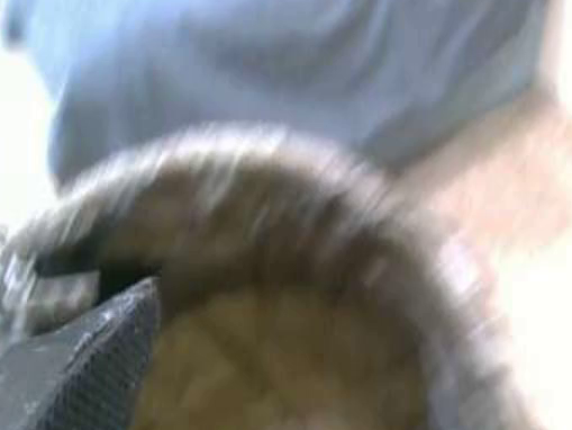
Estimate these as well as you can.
[request] Camera distance of the surface at [193, 51]?
[reply] 62.3 cm.
[request] Camera distance of the surface at [542, 248]?
[reply] 75.0 cm.
[request] Camera distance of the surface at [541, 149]?
[reply] 89.8 cm.
[request] Camera distance of the surface at [132, 88]?
[reply] 60.5 cm.
[request] Camera distance of the surface at [388, 105]?
[reply] 75.9 cm.
[request] Camera distance of the surface at [94, 60]?
[reply] 59.5 cm.
[request] If I'm looking through this camera, how far away is the surface at [442, 166]?
[reply] 90.2 cm.
